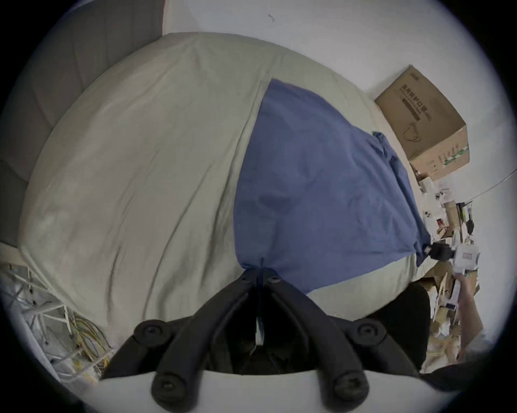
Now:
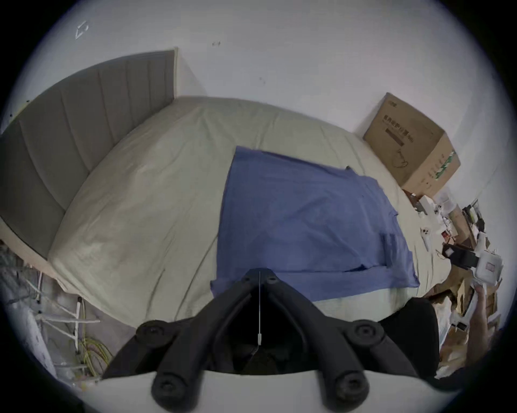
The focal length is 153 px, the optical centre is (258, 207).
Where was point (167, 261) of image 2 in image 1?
[126, 232]
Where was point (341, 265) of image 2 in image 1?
[360, 240]
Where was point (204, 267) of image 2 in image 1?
[179, 240]
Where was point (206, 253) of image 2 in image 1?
[182, 217]
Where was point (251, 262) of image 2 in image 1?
[252, 232]
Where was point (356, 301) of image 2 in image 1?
[368, 284]
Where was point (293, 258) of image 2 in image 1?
[309, 226]
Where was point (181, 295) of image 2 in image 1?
[148, 283]
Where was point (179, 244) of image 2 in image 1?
[142, 204]
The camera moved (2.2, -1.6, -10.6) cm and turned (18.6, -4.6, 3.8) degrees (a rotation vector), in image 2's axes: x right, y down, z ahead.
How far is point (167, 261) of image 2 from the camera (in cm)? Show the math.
Match in image 1: (126, 232)
Lens distortion: too large to triangulate
Depth ≈ 23.5 cm
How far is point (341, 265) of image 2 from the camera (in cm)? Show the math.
Match in image 1: (360, 240)
Lens distortion: too large to triangulate
Depth ≈ 29.4 cm
